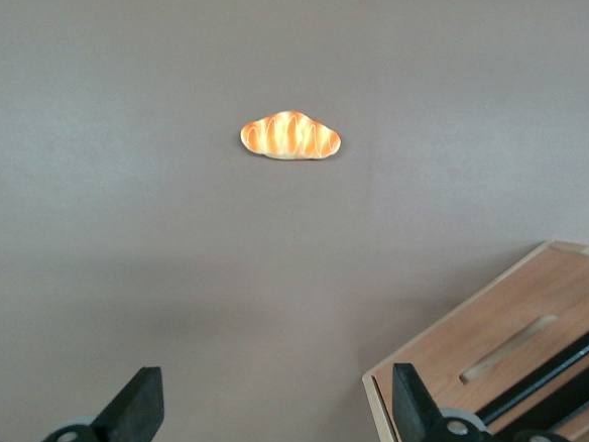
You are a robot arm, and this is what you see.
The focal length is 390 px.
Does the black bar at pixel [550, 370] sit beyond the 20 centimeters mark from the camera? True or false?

true

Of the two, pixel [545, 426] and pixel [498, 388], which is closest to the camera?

pixel [545, 426]

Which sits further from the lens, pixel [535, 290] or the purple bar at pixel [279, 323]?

purple bar not found

